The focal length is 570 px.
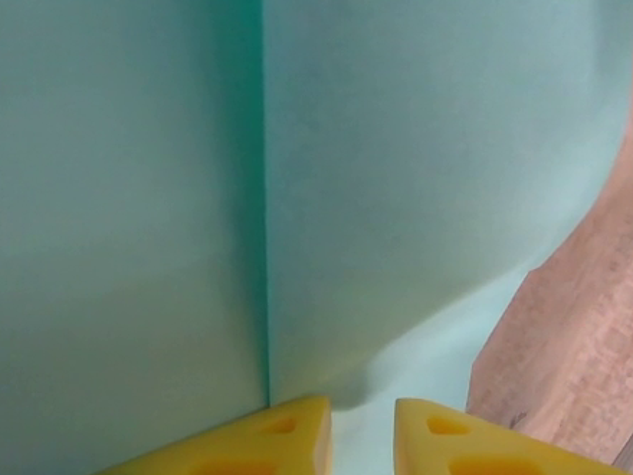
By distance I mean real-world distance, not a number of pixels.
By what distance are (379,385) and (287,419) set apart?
28 millimetres

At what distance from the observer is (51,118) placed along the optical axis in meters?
0.05

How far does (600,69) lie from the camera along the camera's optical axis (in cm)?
12.7

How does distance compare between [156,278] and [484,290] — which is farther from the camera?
[484,290]

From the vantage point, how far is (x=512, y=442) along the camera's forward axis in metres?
0.07

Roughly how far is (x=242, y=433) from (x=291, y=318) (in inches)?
0.66

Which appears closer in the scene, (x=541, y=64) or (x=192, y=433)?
(x=192, y=433)

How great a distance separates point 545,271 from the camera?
15.8 cm

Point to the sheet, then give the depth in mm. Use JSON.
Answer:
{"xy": [410, 111], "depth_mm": 83}

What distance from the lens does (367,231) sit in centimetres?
8.6

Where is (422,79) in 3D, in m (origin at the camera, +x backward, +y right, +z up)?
(-0.082, 0.016, 0.023)

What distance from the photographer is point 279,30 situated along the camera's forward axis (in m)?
0.06

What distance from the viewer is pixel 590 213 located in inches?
6.61

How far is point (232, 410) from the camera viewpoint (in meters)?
0.08

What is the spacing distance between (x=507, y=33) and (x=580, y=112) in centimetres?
4.6

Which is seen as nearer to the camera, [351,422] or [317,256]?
[317,256]

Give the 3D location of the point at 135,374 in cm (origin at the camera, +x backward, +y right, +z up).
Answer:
(-6.7, -2.1, -1.6)

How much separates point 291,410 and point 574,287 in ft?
0.45
